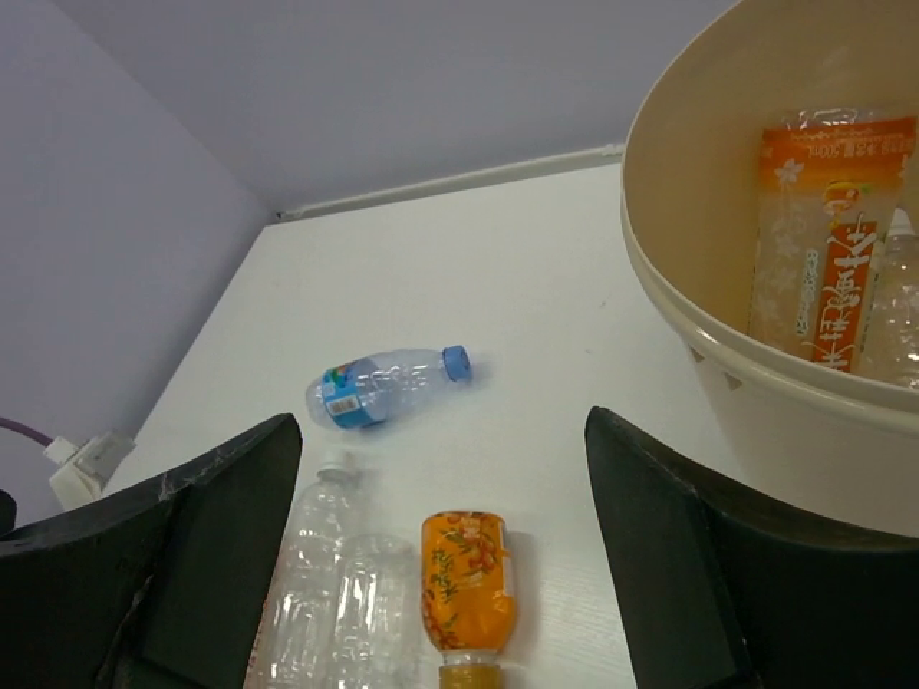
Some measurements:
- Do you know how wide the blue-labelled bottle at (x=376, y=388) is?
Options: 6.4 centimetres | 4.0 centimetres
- 6.4 centimetres
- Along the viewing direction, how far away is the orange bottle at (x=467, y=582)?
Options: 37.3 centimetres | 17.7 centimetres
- 37.3 centimetres
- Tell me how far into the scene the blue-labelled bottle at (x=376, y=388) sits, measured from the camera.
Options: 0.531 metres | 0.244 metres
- 0.531 metres
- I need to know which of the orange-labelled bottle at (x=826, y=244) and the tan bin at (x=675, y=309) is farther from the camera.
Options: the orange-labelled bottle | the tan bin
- the orange-labelled bottle
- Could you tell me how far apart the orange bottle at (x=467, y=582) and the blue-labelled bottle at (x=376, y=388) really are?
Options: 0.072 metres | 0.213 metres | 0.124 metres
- 0.213 metres
